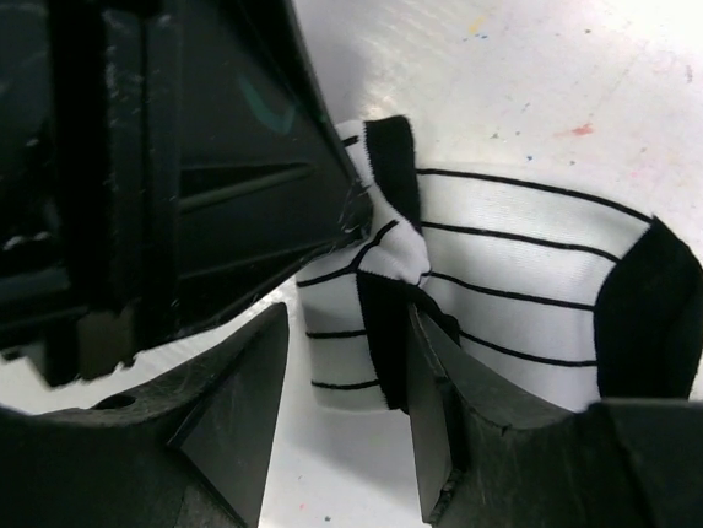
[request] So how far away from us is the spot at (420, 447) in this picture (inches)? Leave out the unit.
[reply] 4.2
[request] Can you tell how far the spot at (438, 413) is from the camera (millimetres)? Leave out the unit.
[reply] 80
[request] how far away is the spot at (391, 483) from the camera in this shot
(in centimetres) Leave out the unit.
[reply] 16.8
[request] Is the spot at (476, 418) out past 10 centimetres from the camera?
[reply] Nope.
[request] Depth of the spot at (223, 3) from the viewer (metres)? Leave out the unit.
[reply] 0.076
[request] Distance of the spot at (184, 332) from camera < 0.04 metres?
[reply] Nope.
